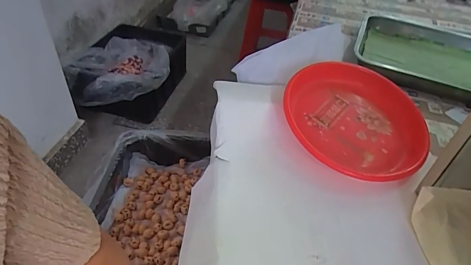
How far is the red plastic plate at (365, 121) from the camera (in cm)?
53.7
